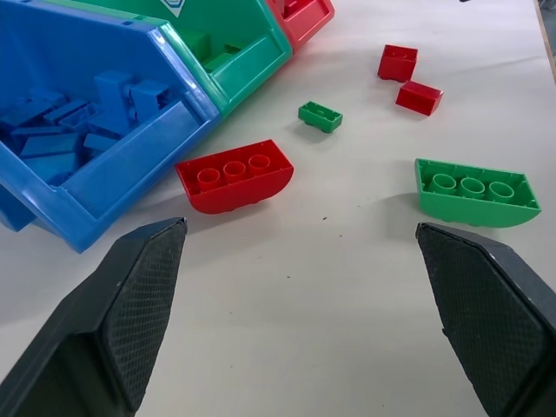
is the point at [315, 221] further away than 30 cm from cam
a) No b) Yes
a) No
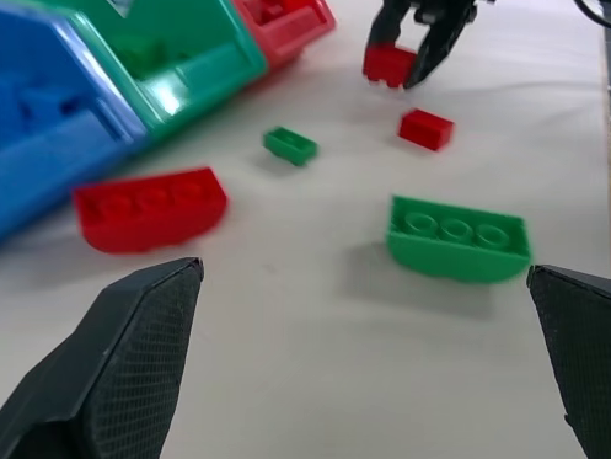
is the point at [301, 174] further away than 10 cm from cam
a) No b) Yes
b) Yes
